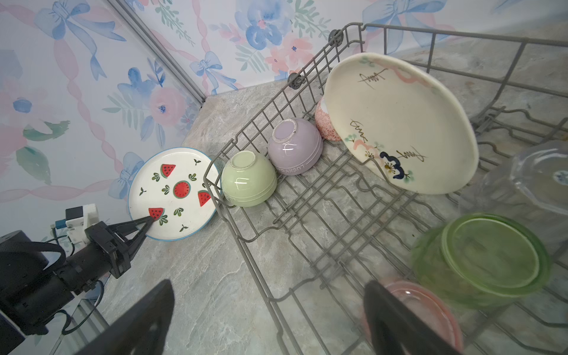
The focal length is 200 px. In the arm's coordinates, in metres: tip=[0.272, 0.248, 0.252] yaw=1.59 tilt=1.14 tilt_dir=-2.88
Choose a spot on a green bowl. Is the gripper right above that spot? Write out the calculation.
Green bowl: pixel (249, 173)
Where the gripper would land: (348, 313)
Gap right in the image ~ -0.113 m
Gap up in the image ~ 0.200 m
Image right, in the arm's axes = (cos(yaw), sin(yaw)) = (cos(1.59), sin(1.59)) = (-0.019, 1.000)
Image up, in the arm's axes = (-sin(yaw), cos(yaw)) = (-1.000, -0.019)
Move = gap right * image right + gap up * image up = -0.113 * (-0.019, 1.000) + 0.200 * (-1.000, -0.019) = (-0.198, -0.117) m
Target = tip + move = (0.272, 0.248) + (-0.198, -0.117) = (0.074, 0.131) m
Distance to move = sqrt((-0.198)**2 + (-0.117)**2) = 0.230 m
Lined up (within 0.02 m)? 0.230 >= 0.02, so no
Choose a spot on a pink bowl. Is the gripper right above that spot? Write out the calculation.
Pink bowl: pixel (324, 124)
Where the gripper would land: (348, 313)
Gap right in the image ~ 0.028 m (as if seen from straight overhead; perspective puts the point's pixel left of the landing spot)
Gap up in the image ~ 0.287 m
Image right, in the arm's axes = (cos(yaw), sin(yaw)) = (cos(1.59), sin(1.59)) = (-0.019, 1.000)
Image up, in the arm's axes = (-sin(yaw), cos(yaw)) = (-1.000, -0.019)
Move = gap right * image right + gap up * image up = 0.028 * (-0.019, 1.000) + 0.287 * (-1.000, -0.019) = (-0.288, 0.023) m
Target = tip + move = (0.272, 0.248) + (-0.288, 0.023) = (-0.016, 0.271) m
Distance to move = sqrt((-0.288)**2 + 0.023**2) = 0.289 m
Lined up (within 0.02 m)? 0.289 >= 0.02, so no
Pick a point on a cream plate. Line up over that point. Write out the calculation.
Cream plate: pixel (401, 122)
Where the gripper would land: (348, 313)
Gap right in the image ~ 0.119 m
Gap up in the image ~ 0.174 m
Image right, in the arm's axes = (cos(yaw), sin(yaw)) = (cos(1.59), sin(1.59)) = (-0.019, 1.000)
Image up, in the arm's axes = (-sin(yaw), cos(yaw)) = (-1.000, -0.019)
Move = gap right * image right + gap up * image up = 0.119 * (-0.019, 1.000) + 0.174 * (-1.000, -0.019) = (-0.176, 0.116) m
Target = tip + move = (0.272, 0.248) + (-0.176, 0.116) = (0.096, 0.364) m
Distance to move = sqrt((-0.176)**2 + 0.116**2) = 0.211 m
Lined up to begin with (within 0.02 m)? 0.211 >= 0.02, so no
